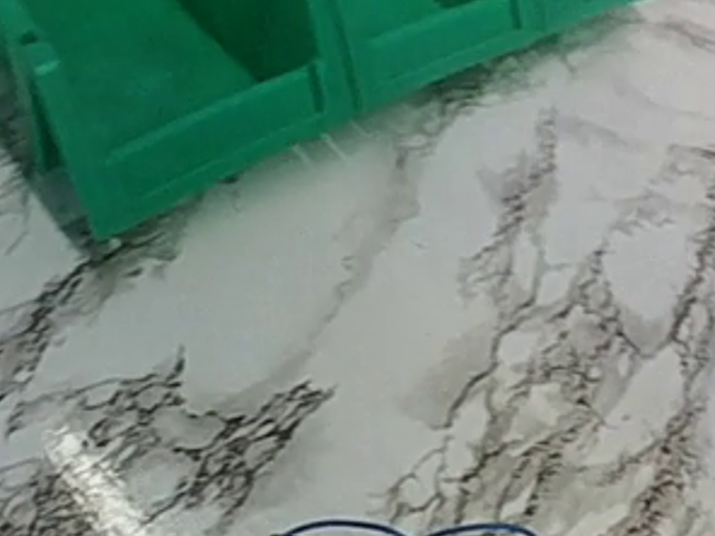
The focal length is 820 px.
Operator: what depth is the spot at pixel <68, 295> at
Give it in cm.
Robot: 29.8 centimeters.
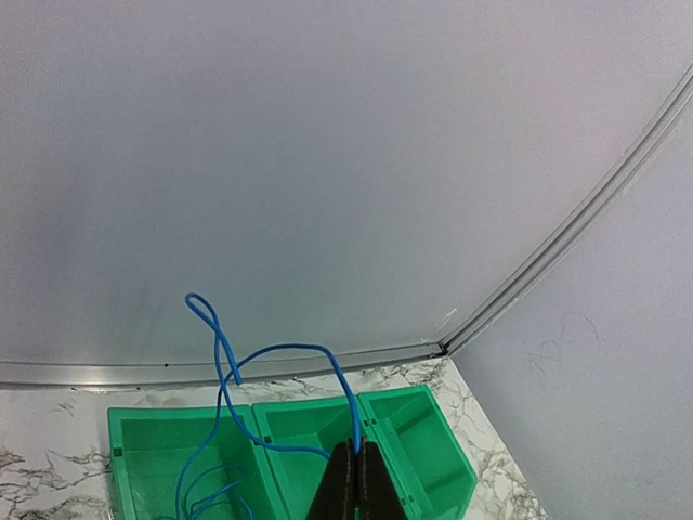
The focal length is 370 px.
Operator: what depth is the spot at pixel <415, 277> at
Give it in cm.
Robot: 45.3 centimeters.
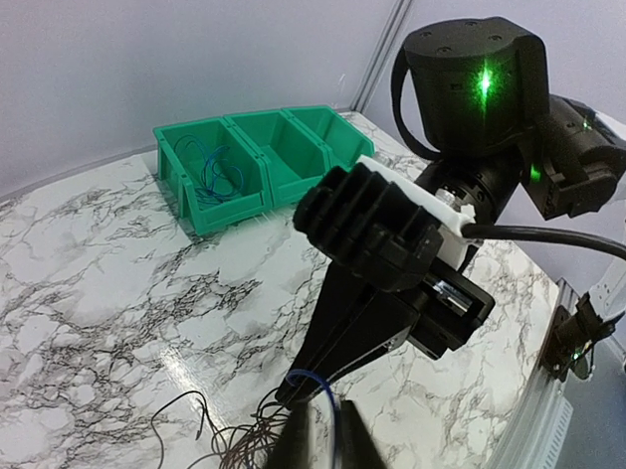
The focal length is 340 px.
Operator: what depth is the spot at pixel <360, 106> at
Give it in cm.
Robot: 91.6 centimeters.
